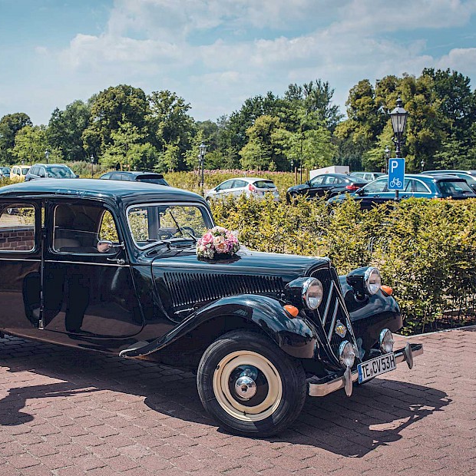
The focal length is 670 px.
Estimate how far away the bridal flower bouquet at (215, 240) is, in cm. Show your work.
Edge pixels: (196, 244), (240, 244)
Actual size ≈ 35.0 cm
Apparent size = 240 − 196 = 44 px
Depth = focal length × actual size / apparent size = 670 × 35.0 / 44 = 533.0 cm
